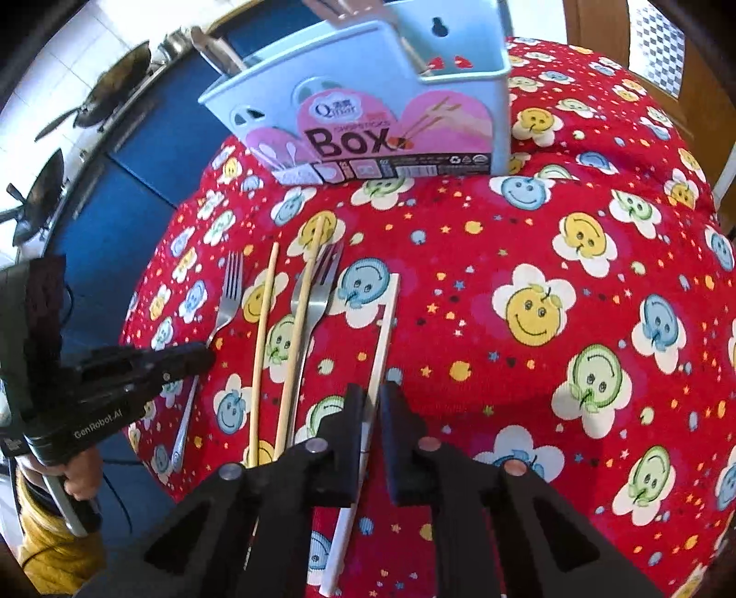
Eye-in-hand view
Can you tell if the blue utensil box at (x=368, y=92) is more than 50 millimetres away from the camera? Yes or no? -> yes
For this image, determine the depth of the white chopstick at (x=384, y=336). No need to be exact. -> Depth: 132 millimetres.
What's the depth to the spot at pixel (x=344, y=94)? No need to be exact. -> I'd estimate 112 millimetres.
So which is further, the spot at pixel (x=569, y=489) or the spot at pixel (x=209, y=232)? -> The spot at pixel (x=209, y=232) is the farther one.
